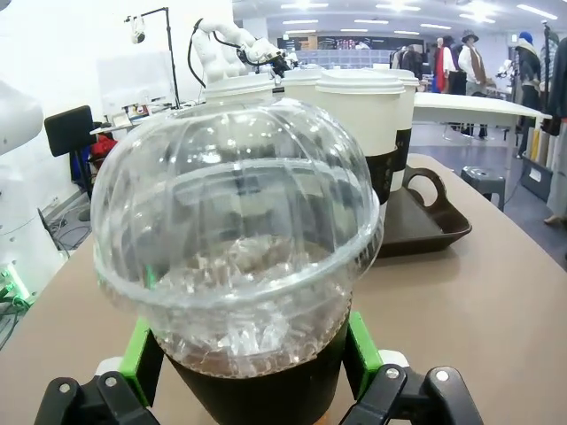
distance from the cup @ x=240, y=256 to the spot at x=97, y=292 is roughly 30.8 centimeters
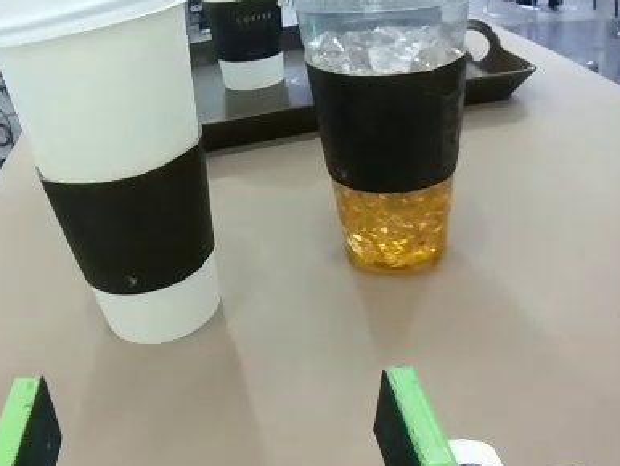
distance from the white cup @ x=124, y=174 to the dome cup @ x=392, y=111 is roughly 11.4 centimeters
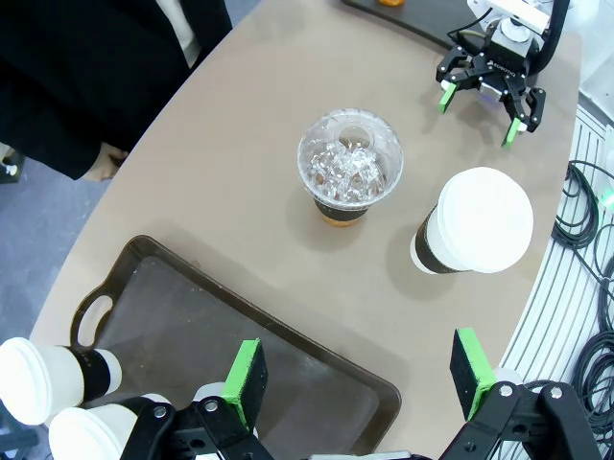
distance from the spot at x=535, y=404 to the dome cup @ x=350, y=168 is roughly 21.6 centimeters
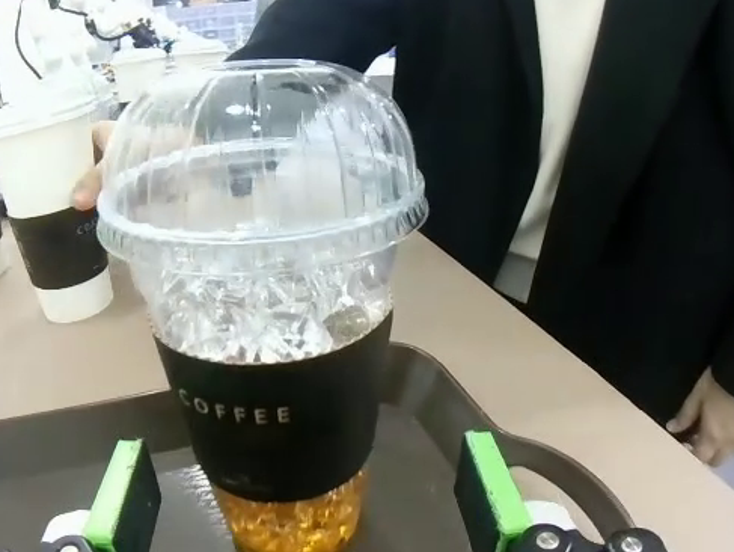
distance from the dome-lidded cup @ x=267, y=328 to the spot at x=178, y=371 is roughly 3.4 centimeters
